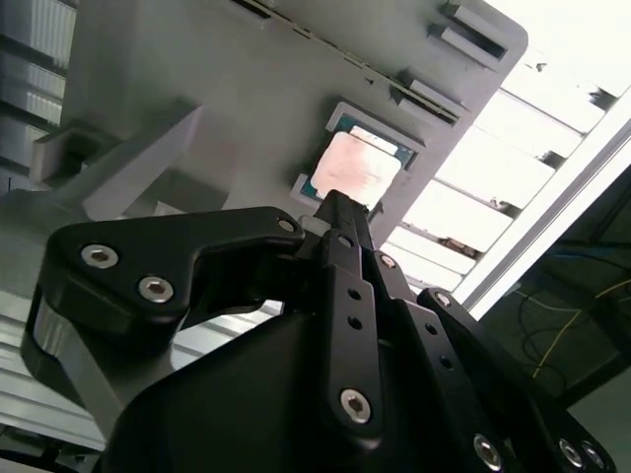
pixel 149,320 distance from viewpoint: 67 mm
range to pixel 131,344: 69 mm
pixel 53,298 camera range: 70 mm
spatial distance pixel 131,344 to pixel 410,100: 176 mm
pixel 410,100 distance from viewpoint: 198 mm
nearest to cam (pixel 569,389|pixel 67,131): Pixel 67,131
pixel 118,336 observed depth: 68 mm
